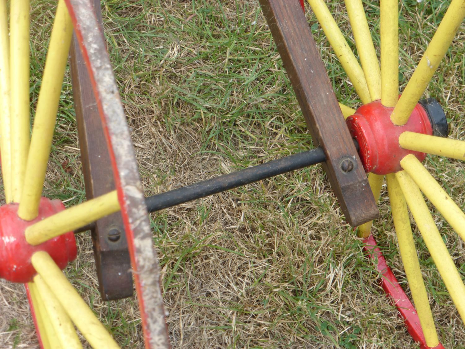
In reality, the metal axle rod located at <230, 182> is 0.7 in wide.
The real width of the red wheel hub cap located at <384, 136> is roughly 3.9 in.
Judging from the image, the metal axle rod located at <230, 182> is about 15.6 in long.
Of the yellow spoke located at <73, 218> and the red wheel hub cap located at <384, 136>, the camera is farther from the red wheel hub cap.
